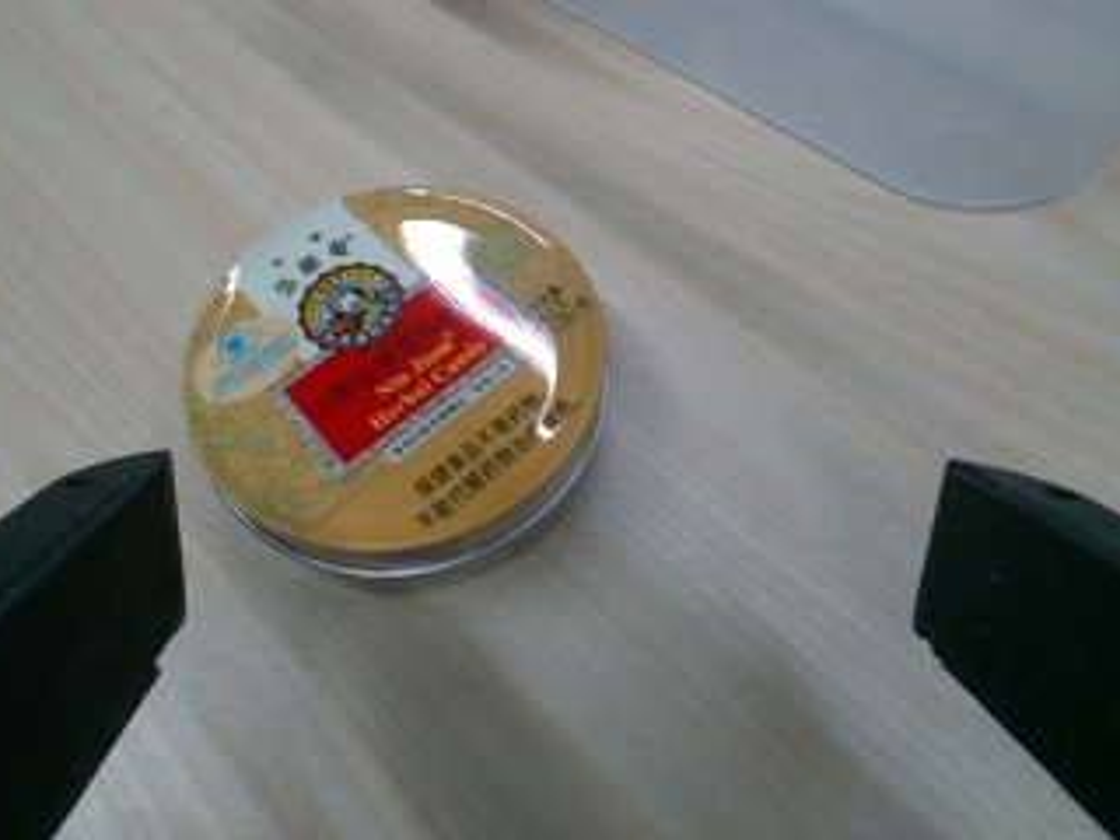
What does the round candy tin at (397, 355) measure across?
About 6.8 cm
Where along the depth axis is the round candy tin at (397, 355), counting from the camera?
About 12.3 cm
